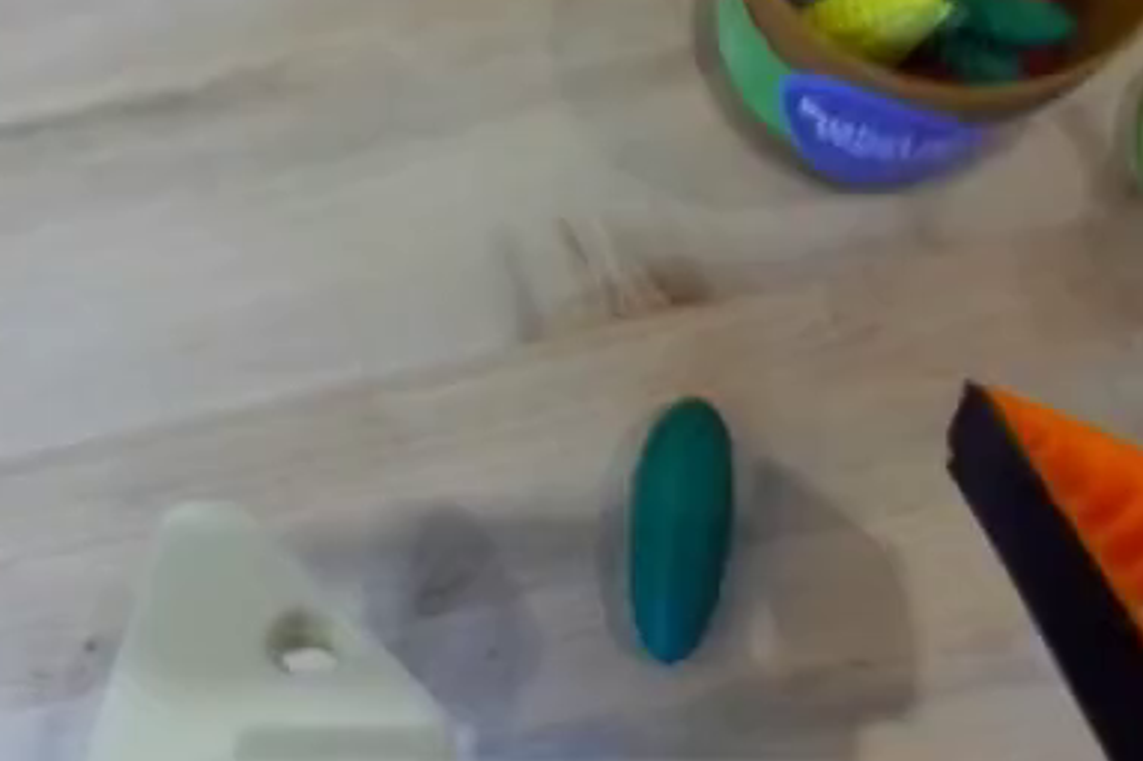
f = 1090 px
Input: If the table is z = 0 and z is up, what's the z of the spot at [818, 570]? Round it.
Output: 0 cm.
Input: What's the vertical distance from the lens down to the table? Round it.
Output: 40 cm.
